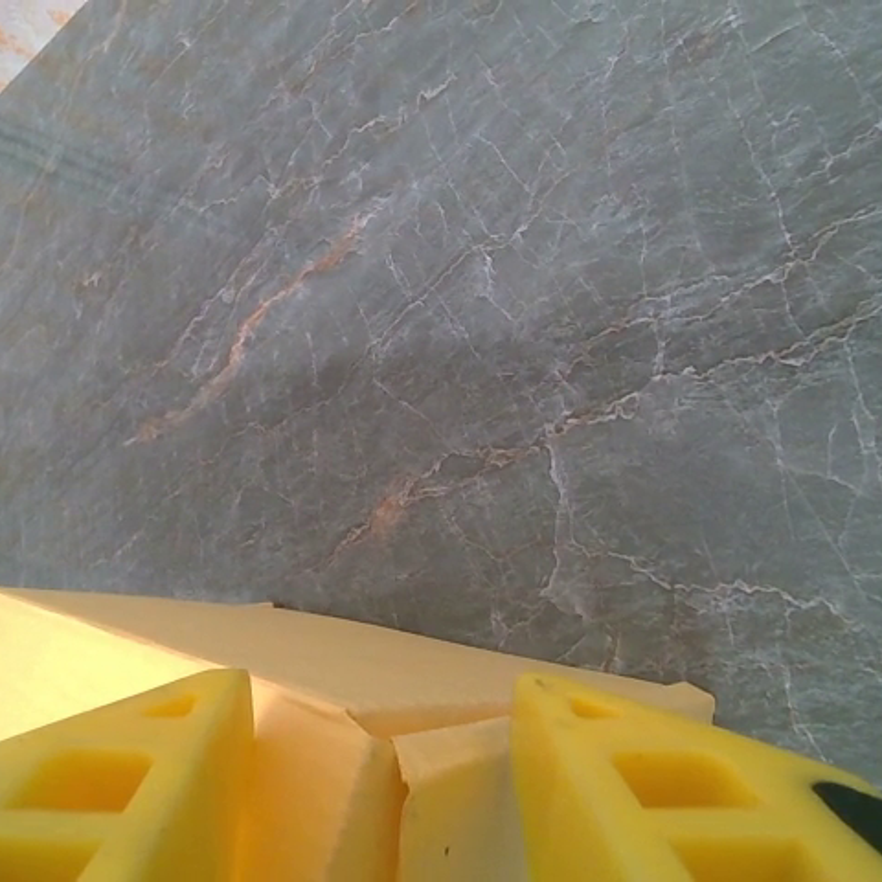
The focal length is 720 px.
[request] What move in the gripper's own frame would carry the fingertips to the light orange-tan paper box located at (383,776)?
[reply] Left: 0.0 centimetres, down: 0.0 centimetres, back: 1.1 centimetres
